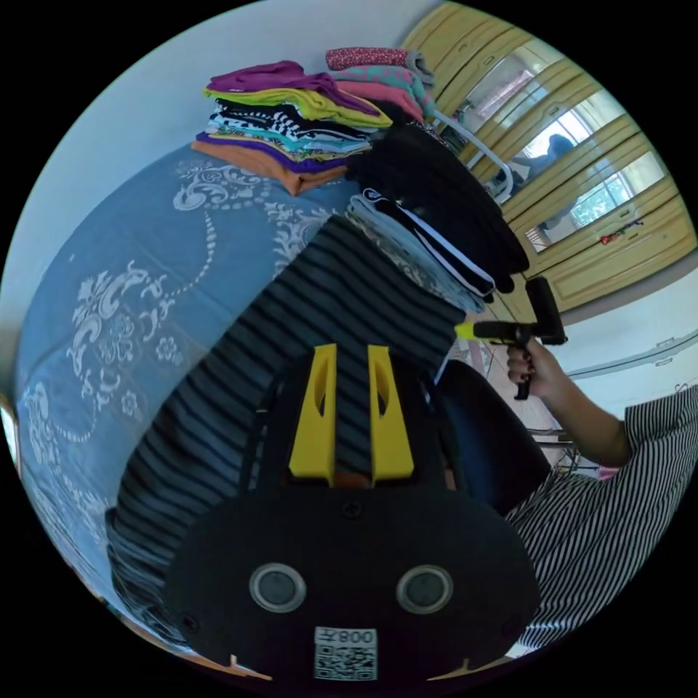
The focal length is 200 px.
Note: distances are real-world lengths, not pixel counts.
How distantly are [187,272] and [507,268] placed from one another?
30.86 inches

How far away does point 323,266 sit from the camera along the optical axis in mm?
372

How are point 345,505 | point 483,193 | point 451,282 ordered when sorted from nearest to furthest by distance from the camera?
point 345,505 < point 483,193 < point 451,282

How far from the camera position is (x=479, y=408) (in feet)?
1.388

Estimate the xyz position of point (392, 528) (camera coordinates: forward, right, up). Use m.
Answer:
(0.042, 0.011, -0.046)

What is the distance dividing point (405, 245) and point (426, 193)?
0.148 metres

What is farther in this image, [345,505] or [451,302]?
[451,302]

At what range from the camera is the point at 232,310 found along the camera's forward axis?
0.372 meters

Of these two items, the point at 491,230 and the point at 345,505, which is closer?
the point at 345,505

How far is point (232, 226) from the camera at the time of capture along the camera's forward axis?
0.384 meters

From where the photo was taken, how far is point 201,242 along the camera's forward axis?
1.177 feet

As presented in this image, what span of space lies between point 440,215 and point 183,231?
619mm

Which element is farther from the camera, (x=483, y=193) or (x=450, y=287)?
(x=450, y=287)

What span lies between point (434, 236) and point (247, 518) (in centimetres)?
56.6

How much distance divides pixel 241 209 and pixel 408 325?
50.0 cm

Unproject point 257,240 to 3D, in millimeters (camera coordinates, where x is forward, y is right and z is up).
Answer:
(400, -215, 262)

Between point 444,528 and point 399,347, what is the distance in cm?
36.7

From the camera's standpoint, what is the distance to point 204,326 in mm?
353

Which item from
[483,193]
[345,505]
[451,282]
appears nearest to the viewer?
[345,505]

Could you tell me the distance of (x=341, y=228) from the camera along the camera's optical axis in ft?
1.261

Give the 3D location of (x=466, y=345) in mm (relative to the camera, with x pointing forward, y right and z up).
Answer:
(1345, 837, 65)

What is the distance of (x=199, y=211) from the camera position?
0.357 m

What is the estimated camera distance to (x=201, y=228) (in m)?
0.359
